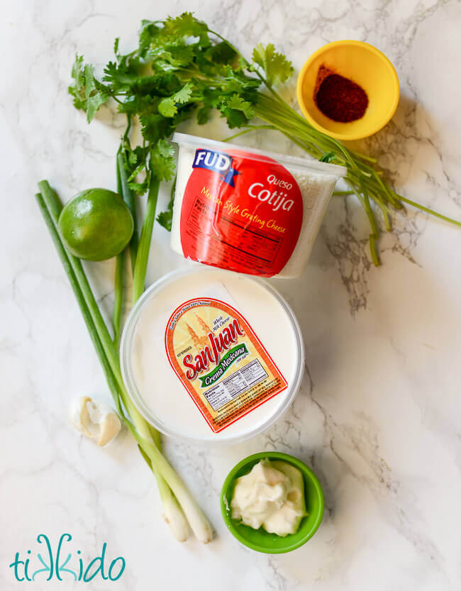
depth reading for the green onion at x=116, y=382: 21.3 in.
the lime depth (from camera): 19.6 in.
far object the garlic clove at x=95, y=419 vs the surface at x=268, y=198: The garlic clove at x=95, y=419.
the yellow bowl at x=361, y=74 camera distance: 20.6 in.
